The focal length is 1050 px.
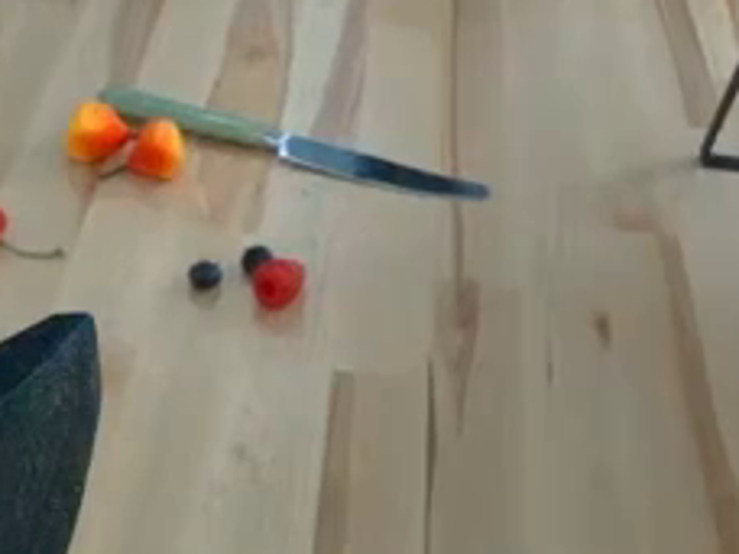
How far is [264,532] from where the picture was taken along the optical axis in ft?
1.385

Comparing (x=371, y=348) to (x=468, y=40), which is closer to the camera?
(x=371, y=348)

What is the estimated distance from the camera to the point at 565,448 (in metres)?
0.462

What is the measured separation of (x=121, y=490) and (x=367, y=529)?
0.099 meters

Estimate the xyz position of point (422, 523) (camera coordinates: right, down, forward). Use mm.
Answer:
(21, 98, 433)

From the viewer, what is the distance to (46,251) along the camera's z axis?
1.664ft

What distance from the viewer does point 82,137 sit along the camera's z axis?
1.769 ft

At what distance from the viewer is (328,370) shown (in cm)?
47.7

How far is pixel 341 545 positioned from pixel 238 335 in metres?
0.112

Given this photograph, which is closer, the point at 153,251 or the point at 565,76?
the point at 153,251

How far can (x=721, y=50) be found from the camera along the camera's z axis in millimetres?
683

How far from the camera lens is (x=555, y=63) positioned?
2.142ft

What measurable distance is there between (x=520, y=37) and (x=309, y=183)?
0.200 m

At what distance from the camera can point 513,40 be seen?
0.665m

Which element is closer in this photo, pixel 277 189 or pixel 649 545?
pixel 649 545

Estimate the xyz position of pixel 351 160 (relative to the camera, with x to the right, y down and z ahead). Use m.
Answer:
(-0.010, -0.064, 0.569)

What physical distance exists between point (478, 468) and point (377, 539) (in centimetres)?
5.5

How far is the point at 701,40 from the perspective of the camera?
2.253 feet

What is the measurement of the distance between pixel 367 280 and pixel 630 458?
0.147 meters

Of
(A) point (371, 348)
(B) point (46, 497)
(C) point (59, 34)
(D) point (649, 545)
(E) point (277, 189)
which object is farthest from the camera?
(C) point (59, 34)

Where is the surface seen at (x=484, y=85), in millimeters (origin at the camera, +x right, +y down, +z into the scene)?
(69, -116, 630)

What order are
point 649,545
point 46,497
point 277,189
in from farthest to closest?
point 277,189 > point 649,545 > point 46,497

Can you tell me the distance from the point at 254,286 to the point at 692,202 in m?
0.248
